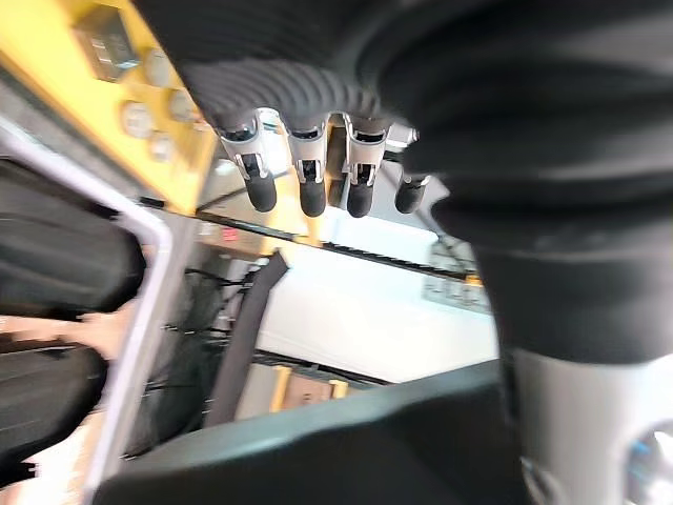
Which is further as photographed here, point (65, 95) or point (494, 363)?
point (65, 95)

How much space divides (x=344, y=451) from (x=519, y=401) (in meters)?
0.04

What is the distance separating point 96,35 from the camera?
23.65 inches

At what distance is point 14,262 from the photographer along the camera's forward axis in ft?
0.97

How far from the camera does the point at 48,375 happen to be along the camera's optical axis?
37.0 centimetres

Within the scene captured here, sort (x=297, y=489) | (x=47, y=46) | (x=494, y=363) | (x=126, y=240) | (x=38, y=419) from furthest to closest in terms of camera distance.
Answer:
(x=47, y=46)
(x=126, y=240)
(x=38, y=419)
(x=494, y=363)
(x=297, y=489)

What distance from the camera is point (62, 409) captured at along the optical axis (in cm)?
39.8

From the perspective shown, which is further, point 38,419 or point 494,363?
point 38,419

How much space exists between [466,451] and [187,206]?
1.12 metres

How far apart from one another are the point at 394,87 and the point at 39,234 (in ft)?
1.34

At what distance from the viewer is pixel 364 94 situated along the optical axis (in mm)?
73

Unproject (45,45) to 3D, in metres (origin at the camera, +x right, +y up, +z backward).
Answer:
(-0.522, 0.378, -0.536)

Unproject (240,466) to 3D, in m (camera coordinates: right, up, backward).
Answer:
(-0.025, -0.048, -0.075)

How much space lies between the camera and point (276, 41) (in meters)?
0.06

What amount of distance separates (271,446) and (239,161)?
0.378 ft

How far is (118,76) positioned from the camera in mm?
666

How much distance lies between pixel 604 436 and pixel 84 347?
0.55 metres

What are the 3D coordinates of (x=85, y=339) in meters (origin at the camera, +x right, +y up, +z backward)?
(-0.350, -0.102, -0.425)

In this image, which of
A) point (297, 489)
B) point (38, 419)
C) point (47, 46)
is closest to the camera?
point (297, 489)

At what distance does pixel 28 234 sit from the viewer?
1.000ft

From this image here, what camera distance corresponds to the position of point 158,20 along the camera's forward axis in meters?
0.06

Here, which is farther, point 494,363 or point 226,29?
point 494,363

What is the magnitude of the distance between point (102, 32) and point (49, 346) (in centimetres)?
61.1
